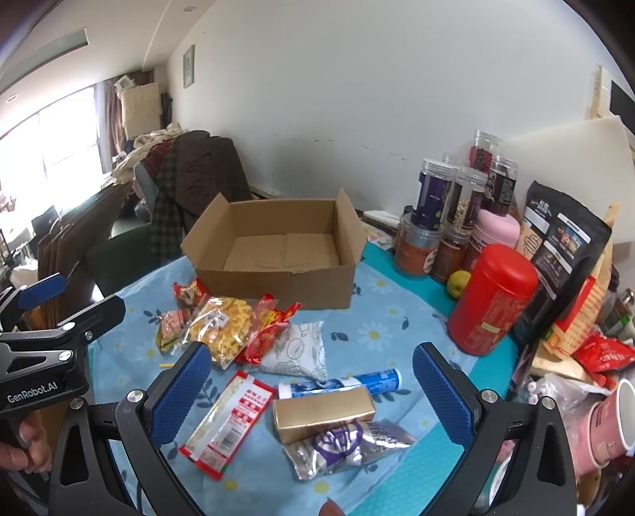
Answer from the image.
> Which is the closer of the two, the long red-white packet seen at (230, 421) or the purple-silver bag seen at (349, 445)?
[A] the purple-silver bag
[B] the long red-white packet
[A]
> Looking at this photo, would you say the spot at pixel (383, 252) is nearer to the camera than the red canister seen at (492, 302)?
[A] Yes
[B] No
[B]
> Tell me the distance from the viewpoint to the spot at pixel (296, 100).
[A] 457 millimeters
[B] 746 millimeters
[B]
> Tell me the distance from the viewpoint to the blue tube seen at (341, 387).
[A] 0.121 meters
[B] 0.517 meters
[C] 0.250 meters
[C]
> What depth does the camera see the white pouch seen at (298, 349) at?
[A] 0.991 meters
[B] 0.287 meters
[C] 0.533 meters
[B]
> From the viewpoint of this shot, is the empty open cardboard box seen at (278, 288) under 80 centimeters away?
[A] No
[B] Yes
[B]
